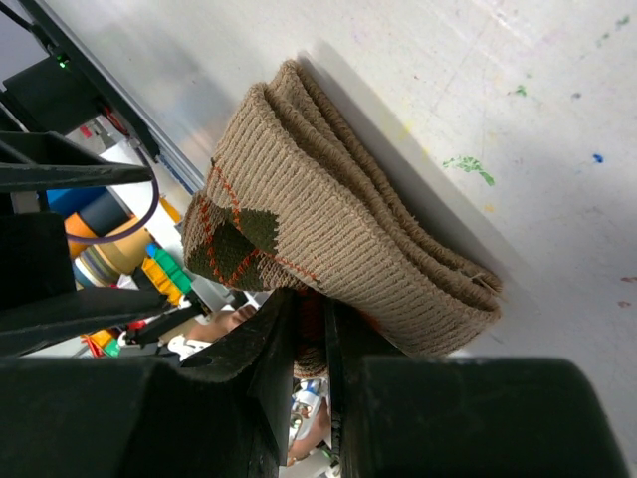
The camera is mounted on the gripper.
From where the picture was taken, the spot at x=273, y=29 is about 0.086 m away.
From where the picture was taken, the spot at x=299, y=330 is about 0.120 m away.
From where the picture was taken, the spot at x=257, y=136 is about 0.086 m away.
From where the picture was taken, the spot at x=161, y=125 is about 0.285 m away.
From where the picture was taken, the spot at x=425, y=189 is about 0.083 m away.
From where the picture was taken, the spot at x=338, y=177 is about 0.086 m away.
